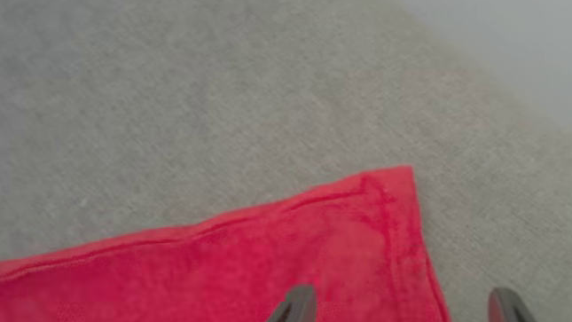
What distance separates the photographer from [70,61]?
0.832 ft

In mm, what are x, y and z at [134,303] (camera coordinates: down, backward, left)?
(58, -190, 61)

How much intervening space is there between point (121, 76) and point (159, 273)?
10.6 cm

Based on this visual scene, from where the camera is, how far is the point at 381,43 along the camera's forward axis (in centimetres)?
26.3

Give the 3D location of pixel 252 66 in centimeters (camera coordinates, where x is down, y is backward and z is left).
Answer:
(-4.9, -24.9, 1.6)

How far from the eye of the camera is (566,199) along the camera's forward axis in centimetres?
20.2

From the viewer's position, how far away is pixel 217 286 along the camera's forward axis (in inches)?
7.47

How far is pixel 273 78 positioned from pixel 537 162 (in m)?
0.149

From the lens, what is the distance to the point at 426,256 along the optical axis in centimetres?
18.4

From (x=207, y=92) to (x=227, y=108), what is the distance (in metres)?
0.014

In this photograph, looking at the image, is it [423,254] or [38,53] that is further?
[38,53]

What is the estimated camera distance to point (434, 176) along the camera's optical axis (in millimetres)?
209

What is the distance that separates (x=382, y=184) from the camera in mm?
204

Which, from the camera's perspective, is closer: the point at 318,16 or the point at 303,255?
the point at 303,255

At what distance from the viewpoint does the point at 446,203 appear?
0.201 metres

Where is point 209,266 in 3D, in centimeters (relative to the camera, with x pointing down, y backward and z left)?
(4.5, -19.4, 3.2)

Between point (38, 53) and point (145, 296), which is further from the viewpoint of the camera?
point (38, 53)

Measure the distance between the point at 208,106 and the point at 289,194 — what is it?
6.3cm

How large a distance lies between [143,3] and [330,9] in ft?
0.337

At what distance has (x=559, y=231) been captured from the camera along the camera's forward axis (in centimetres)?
19.1

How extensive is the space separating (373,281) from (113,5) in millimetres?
206
